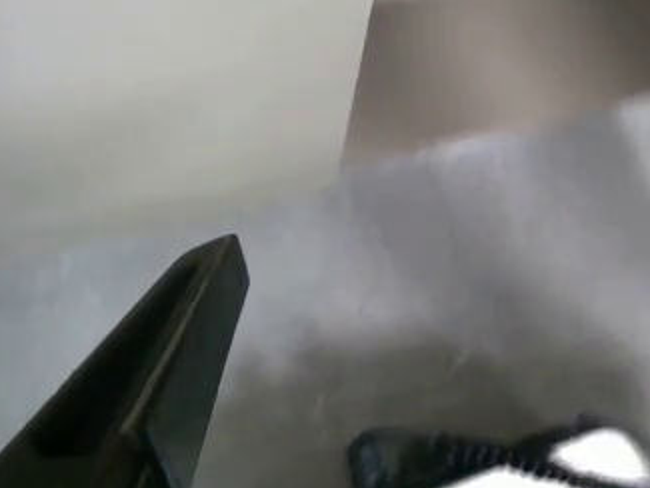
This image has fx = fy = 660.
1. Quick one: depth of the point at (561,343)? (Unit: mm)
705 millimetres
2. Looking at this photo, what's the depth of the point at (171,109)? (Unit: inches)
14.3 inches
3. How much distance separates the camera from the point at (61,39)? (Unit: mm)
275 millimetres
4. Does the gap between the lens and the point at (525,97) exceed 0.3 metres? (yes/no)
Yes
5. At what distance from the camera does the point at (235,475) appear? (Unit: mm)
679 millimetres
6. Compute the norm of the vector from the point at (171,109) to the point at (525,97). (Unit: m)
0.390 metres
